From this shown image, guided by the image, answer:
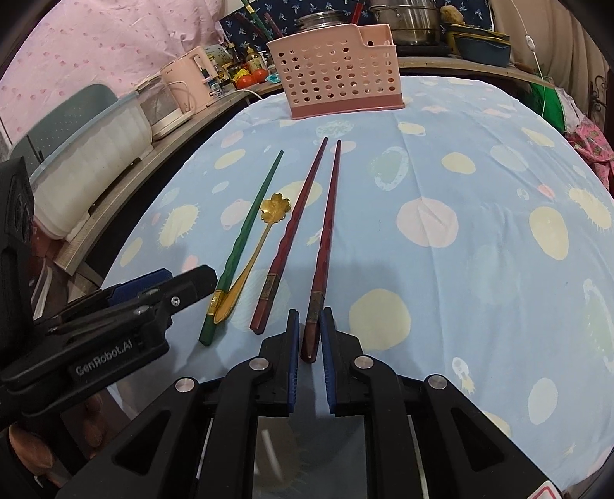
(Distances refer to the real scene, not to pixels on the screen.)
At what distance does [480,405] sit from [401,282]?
0.084 m

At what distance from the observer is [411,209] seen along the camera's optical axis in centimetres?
16.4

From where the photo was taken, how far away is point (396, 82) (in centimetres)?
27.8

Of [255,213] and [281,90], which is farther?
[281,90]

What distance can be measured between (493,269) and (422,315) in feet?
0.191

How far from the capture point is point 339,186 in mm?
205

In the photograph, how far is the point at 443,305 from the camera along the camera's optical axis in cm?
11.3

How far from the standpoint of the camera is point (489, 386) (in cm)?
7.7

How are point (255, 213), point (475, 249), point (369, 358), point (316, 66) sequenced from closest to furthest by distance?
point (369, 358) → point (475, 249) → point (255, 213) → point (316, 66)

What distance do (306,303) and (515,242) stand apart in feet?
0.488

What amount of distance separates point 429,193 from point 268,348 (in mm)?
162

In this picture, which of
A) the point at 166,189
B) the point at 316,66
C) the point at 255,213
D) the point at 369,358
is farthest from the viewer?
the point at 166,189

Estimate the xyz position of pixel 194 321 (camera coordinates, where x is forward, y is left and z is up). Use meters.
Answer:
(0.157, 0.082, -0.052)

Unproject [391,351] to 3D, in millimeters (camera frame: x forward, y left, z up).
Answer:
(107, -43, -51)

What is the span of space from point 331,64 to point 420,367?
370 mm

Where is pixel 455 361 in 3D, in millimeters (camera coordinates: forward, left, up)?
(92, -73, -54)

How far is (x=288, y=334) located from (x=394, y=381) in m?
0.050

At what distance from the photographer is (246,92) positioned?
64.2cm

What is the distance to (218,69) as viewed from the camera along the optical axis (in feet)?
2.848

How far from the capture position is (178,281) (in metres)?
0.117

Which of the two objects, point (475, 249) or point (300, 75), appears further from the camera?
point (300, 75)

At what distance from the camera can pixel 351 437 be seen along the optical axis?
8.5cm

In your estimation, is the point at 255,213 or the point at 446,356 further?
the point at 255,213
